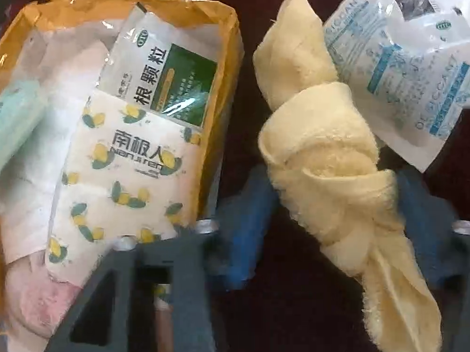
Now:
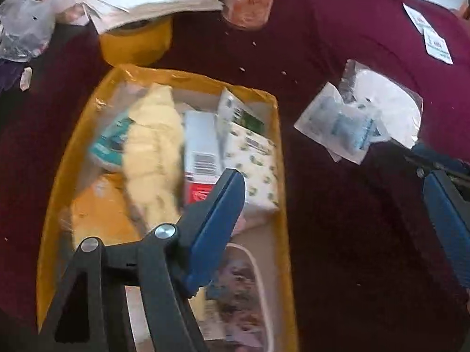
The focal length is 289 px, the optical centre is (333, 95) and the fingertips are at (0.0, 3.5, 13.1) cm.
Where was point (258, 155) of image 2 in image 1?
[135, 179]
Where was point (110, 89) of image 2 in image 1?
[15, 45]
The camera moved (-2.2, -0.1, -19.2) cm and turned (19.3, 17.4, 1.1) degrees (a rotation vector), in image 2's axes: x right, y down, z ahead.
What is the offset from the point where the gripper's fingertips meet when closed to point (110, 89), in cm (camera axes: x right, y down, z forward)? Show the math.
In image 1: (15, 45)
Lens distortion: too large to triangulate
Depth ≈ 22.6 cm
Right of the camera ≈ -22.4 cm
Down from the camera ≈ -0.6 cm
Offset = (right, down, depth) - fingertips = (-22.4, -0.6, 22.6) - (0.0, 3.5, 13.1) = (-22.4, -4.1, 9.5) cm
Is that point where the fingertips would close? no
